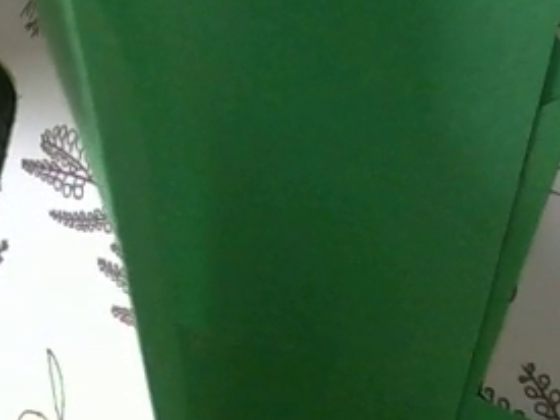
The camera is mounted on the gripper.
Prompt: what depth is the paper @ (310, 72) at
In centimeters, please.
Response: 9.8cm

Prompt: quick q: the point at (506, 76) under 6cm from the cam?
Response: no

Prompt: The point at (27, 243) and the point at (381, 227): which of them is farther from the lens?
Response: the point at (27, 243)

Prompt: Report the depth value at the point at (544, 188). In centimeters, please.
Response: 8.9cm

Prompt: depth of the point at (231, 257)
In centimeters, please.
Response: 10.2cm

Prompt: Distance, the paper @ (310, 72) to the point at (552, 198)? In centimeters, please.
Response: 3.1cm

